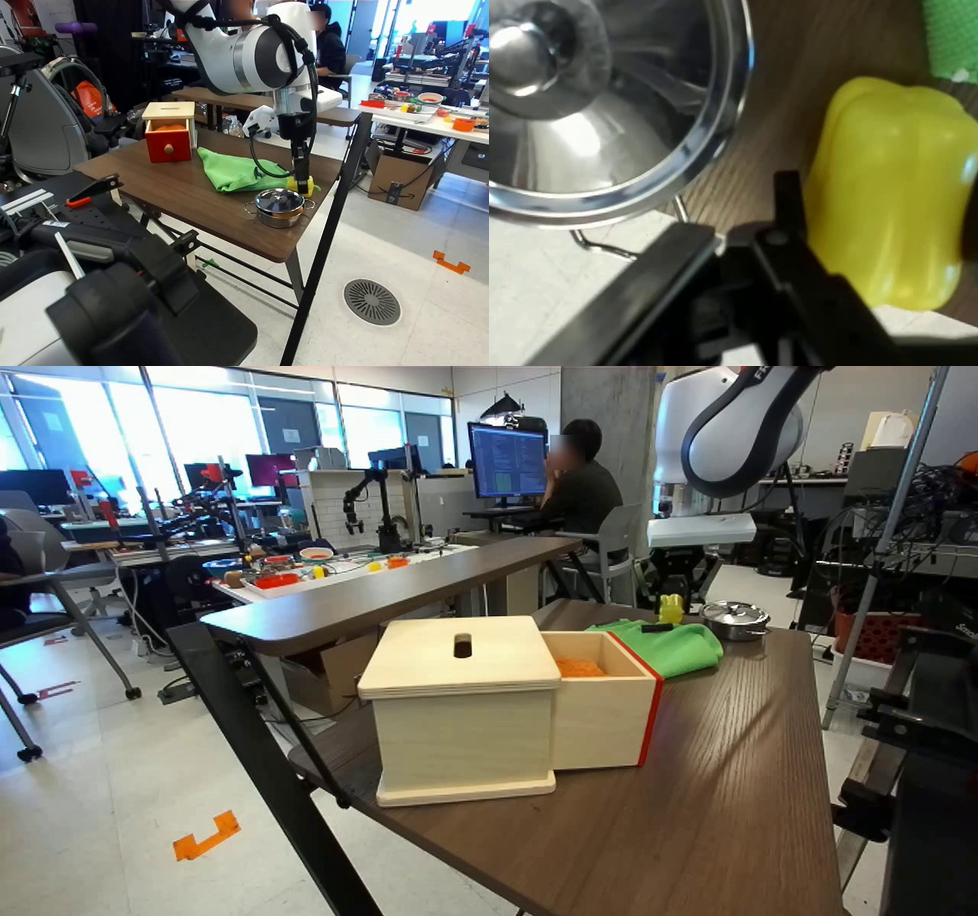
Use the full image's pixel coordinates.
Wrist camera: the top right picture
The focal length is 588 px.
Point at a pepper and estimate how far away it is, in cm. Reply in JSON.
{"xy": [893, 190], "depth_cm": 14.3}
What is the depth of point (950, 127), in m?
0.141
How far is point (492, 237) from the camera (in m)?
1.085
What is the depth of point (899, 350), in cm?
8.5
